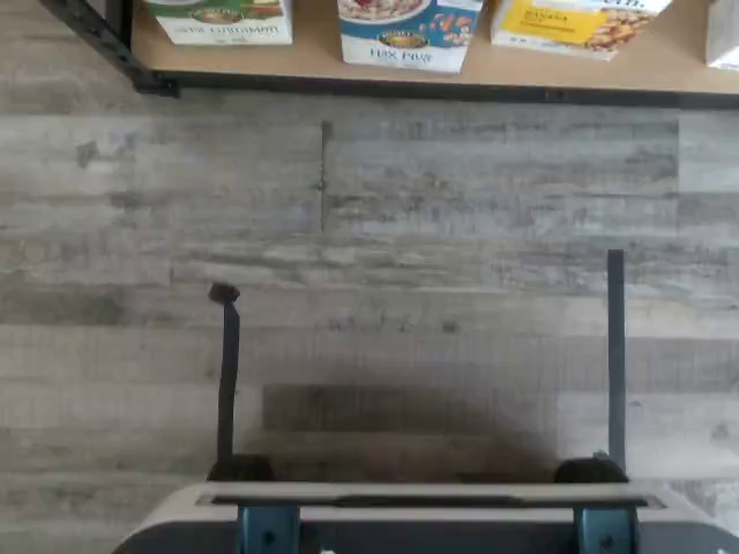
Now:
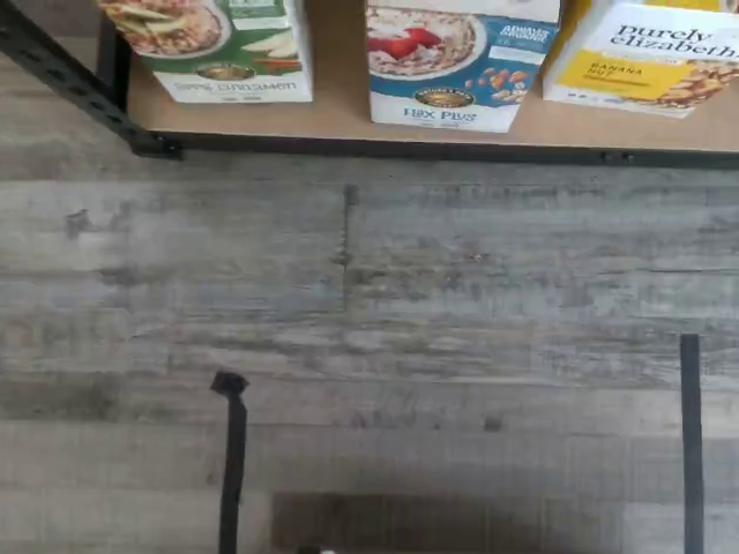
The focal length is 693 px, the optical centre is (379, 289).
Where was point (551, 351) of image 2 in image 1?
[499, 264]
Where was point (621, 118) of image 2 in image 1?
[557, 60]
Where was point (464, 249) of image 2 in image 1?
[426, 178]
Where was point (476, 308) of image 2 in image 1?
[435, 228]
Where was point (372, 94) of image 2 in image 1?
[342, 36]
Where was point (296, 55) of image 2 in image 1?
[277, 2]
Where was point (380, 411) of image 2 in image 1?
[354, 316]
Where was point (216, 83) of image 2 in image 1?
[209, 26]
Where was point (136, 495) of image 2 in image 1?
[145, 388]
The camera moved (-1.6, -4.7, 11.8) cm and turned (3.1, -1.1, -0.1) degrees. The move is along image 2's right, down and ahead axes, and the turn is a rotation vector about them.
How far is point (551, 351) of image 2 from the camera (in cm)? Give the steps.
Match in image 1: (499, 264)
Lens distortion: small
With the camera's turn undone = (499, 264) rotated by (-3.1, 1.1, 0.1) degrees = (513, 302)
Shift in y = 302 - 351 = -49 px
Pixels from centre = 302 - 289 = 13 px
Depth = (focal length × move down - pixels from centre × move ahead) / shift = (693 × (-4.7) - 13 × 11.8) / (-49) = (-3257.1 - 153.4) / (-49) = -3410.5 / (-49) = 69.6 cm
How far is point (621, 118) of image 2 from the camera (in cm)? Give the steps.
Match in image 1: (557, 60)
Lens distortion: small
With the camera's turn undone = (557, 60) rotated by (-3.1, 1.1, 0.1) degrees = (569, 100)
Shift in x = 569 - 621 = -52 px
Pixels from centre = 569 - 379 = 190 px
Depth = (focal length × move right - pixels from centre × move ahead) / shift = (693 × (-1.6) - 190 × 11.8) / (-52) = (-1108.8 - 2242) / (-52) = -3350.8 / (-52) = 64.4 cm
